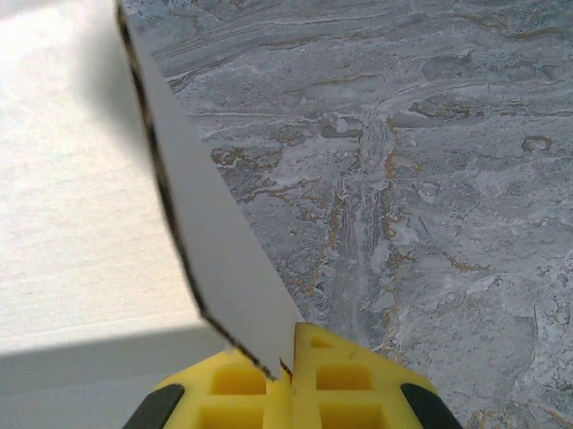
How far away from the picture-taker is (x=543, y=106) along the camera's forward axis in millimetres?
192

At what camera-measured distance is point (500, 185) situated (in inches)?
6.86

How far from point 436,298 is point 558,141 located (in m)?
0.109

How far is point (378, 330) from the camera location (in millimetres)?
153

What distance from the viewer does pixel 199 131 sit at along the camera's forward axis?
24.2 cm

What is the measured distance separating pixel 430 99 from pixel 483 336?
0.458 feet

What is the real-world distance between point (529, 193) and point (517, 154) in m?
0.025

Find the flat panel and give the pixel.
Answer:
[72, 179]

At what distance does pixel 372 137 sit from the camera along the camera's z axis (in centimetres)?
20.7

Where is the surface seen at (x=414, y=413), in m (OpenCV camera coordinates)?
(0.020, 0.032, 0.055)

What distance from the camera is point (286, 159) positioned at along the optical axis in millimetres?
213

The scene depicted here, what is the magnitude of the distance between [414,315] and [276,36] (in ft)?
0.775

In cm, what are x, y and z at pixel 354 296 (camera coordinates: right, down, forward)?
(3.1, 3.8, 16.3)

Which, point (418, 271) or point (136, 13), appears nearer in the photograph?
point (418, 271)

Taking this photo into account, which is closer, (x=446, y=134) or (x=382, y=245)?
(x=382, y=245)

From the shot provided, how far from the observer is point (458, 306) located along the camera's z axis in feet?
0.494

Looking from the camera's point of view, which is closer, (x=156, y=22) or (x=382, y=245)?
(x=382, y=245)

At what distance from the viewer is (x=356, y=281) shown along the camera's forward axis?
16.6 cm
